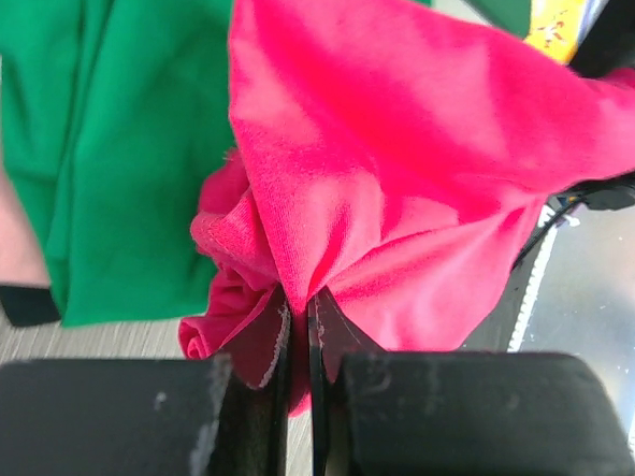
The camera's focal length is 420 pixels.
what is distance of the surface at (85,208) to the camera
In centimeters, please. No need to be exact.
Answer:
Somewhere near 17 cm.
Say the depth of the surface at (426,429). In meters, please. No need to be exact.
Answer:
I'd say 0.03 m.
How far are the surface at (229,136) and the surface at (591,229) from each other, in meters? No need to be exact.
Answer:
About 0.52 m.
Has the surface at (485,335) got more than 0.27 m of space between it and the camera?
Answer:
yes
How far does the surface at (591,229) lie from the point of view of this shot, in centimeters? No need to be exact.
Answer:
Depth: 55 cm.
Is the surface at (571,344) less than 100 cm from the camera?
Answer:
yes
